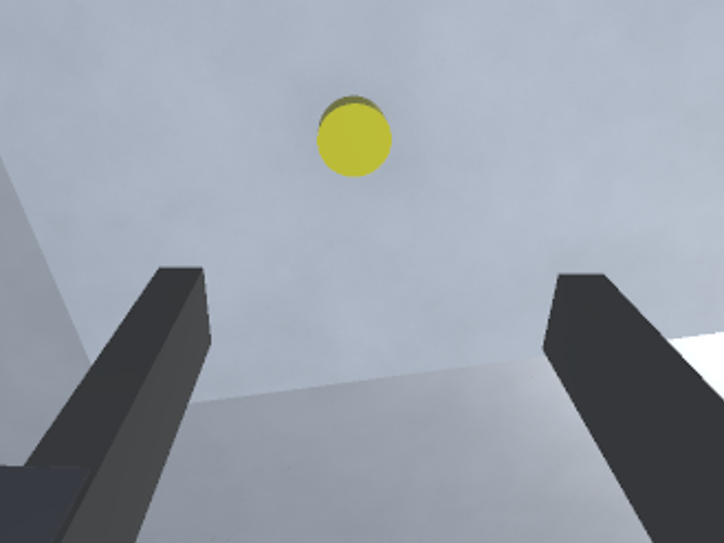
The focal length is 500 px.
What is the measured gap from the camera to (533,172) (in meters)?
0.25

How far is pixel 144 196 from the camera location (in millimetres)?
241

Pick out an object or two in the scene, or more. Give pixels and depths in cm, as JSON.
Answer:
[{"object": "cylinder", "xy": [353, 137], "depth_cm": 21.1}]

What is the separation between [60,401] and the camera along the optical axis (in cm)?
30.0

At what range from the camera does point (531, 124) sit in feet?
0.77

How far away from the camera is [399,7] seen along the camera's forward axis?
0.21 m

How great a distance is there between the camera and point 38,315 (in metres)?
0.27

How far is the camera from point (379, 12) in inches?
8.15

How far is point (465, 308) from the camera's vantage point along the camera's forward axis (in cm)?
28.1

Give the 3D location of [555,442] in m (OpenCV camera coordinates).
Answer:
(0.117, 0.102, 0.331)

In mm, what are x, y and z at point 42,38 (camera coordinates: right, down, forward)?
(-141, -103, 203)
